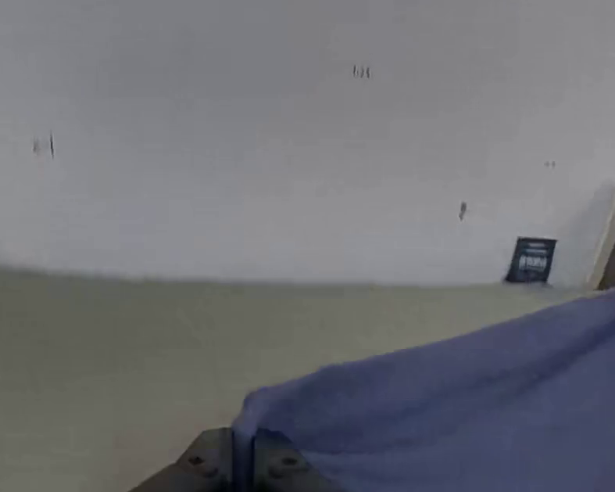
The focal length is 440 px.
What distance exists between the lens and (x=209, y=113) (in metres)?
0.83

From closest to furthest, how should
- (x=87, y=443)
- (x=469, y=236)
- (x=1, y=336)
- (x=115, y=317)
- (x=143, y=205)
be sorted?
(x=87, y=443) < (x=1, y=336) < (x=115, y=317) < (x=143, y=205) < (x=469, y=236)

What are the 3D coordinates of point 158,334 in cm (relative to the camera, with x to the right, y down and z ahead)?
(-25.5, 15.3, 72.3)

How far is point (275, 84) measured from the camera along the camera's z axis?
842mm

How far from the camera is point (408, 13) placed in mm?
849

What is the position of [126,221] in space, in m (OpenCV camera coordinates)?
(-0.378, -0.052, 0.873)

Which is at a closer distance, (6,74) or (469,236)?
(6,74)

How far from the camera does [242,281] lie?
962mm

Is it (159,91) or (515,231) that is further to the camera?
(515,231)

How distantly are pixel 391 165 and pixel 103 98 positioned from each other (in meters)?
0.63

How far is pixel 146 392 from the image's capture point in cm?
58.7

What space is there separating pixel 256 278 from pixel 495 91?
728 mm

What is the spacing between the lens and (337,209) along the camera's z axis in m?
0.99

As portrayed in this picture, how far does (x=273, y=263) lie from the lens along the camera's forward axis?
1002 millimetres

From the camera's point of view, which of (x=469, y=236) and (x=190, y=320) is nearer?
(x=190, y=320)

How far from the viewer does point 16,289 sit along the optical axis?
29.59 inches

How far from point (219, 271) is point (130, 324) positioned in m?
0.28

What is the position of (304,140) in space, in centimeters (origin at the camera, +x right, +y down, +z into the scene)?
(-0.4, -21.9, 90.6)

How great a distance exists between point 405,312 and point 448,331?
4.05 inches

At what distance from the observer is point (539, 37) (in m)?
0.95

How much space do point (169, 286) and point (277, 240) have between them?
258 millimetres

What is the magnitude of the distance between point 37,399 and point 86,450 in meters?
0.12

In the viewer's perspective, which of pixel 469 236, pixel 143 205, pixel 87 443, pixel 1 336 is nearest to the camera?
pixel 87 443
